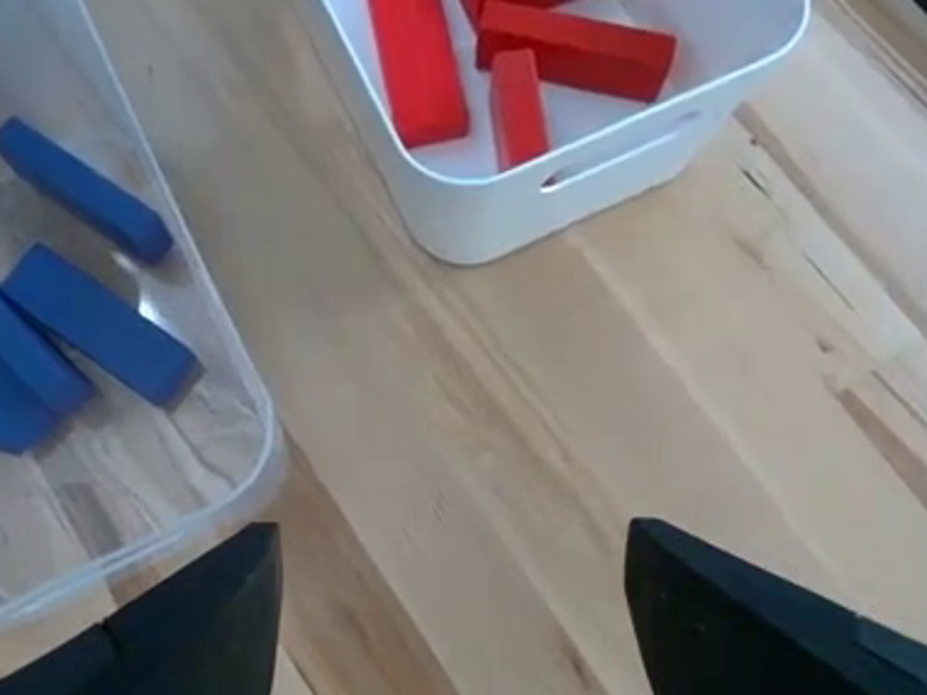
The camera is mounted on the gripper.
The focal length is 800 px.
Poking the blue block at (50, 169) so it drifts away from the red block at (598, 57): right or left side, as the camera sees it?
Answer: Right.
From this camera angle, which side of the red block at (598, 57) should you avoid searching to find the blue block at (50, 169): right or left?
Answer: Right.
